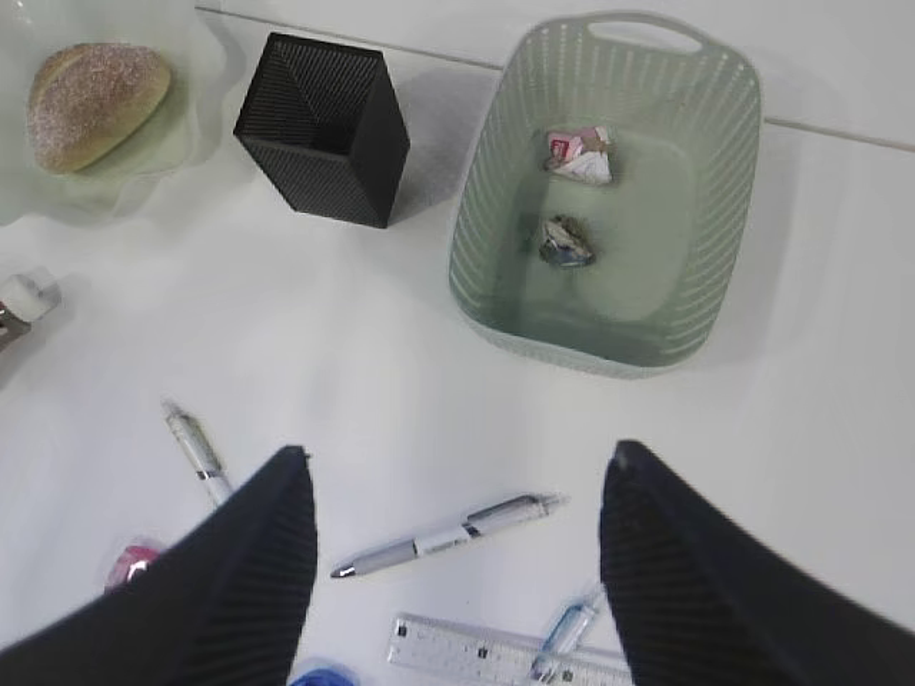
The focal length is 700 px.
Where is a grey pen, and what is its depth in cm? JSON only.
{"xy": [445, 536], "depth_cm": 43.1}
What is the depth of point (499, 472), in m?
0.45
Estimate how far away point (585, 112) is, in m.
0.50
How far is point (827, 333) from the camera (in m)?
0.45
